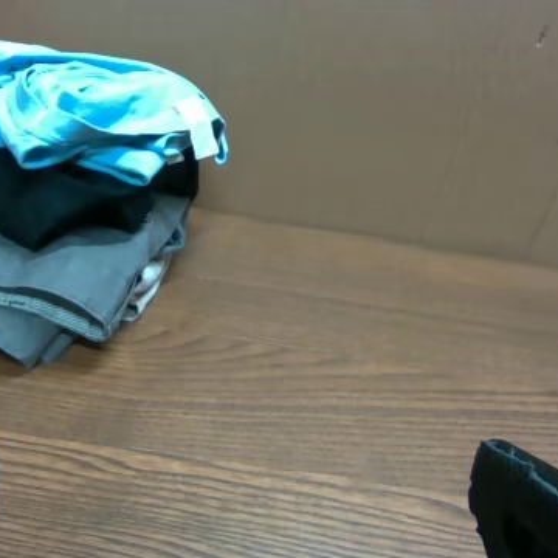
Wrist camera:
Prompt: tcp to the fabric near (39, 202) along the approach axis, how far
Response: 9 in.

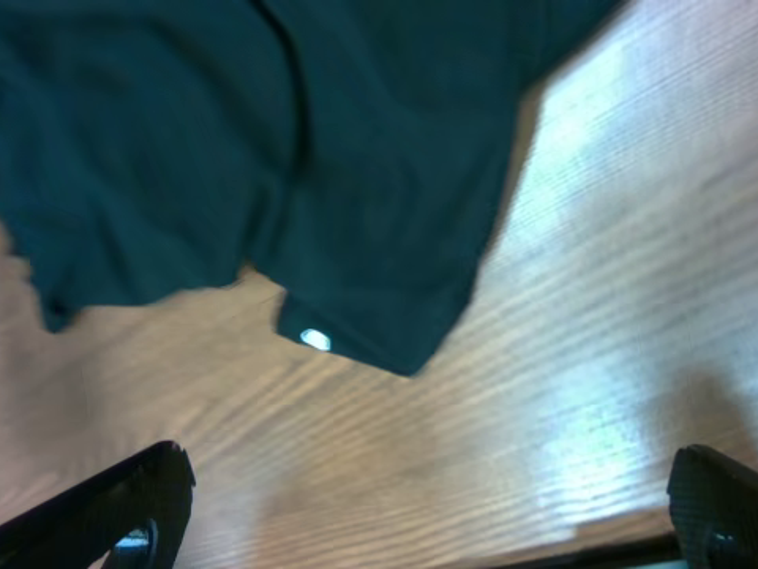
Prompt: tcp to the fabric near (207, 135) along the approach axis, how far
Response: 11 in.

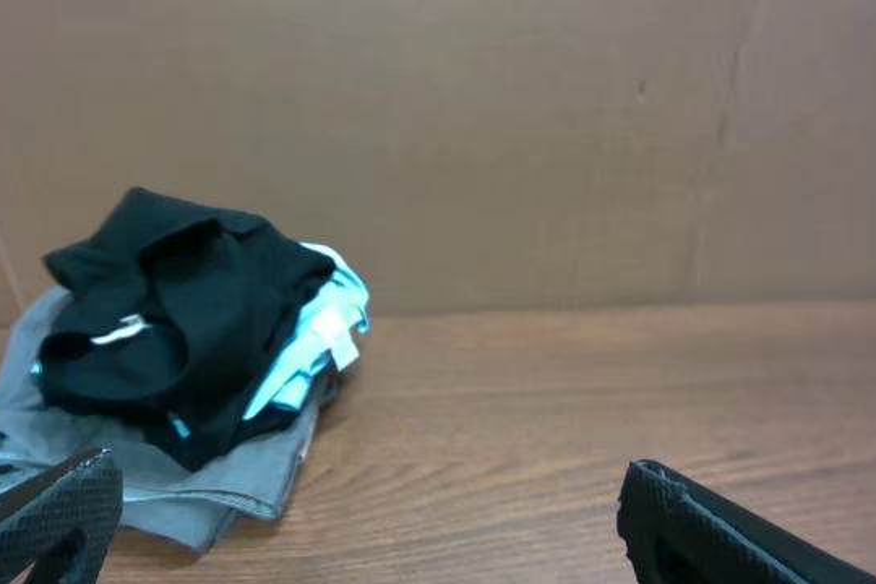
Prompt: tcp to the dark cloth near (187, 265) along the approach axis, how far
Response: 11 in.

